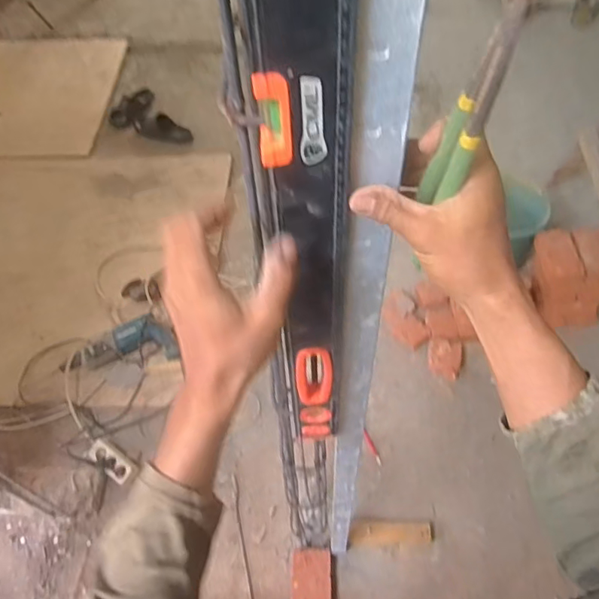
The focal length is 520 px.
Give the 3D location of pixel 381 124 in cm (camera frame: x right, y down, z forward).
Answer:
(5.5, -11.4, 34.9)

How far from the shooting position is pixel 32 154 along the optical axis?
234.5 centimetres

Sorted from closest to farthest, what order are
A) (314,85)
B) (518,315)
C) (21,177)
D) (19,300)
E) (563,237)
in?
(314,85)
(518,315)
(563,237)
(19,300)
(21,177)

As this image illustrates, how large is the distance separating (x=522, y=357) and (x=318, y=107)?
21.6 cm

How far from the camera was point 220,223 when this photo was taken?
39.2cm

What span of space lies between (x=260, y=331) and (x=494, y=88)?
8.04 inches

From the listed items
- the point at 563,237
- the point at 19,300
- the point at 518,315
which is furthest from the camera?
the point at 19,300

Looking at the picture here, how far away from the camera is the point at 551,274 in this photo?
5.373 feet

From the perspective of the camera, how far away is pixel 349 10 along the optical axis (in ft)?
0.936

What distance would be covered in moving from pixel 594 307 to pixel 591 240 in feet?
0.741

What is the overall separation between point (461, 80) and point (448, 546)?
1.928 metres

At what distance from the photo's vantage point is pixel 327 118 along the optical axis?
0.334 m

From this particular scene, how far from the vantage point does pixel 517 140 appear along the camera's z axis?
2401mm

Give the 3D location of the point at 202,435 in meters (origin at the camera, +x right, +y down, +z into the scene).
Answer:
(-0.068, 0.096, 0.362)

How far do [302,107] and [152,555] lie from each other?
0.306 m

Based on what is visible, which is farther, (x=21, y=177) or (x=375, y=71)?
(x=21, y=177)

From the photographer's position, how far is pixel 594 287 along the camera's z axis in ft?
5.464

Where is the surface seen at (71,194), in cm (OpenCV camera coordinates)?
(-91.6, -41.7, 219.4)

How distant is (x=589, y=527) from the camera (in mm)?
345

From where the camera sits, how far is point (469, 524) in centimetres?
137.7

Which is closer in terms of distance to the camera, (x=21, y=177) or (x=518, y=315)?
(x=518, y=315)

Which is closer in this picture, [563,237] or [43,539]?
[43,539]

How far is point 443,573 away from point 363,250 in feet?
3.958
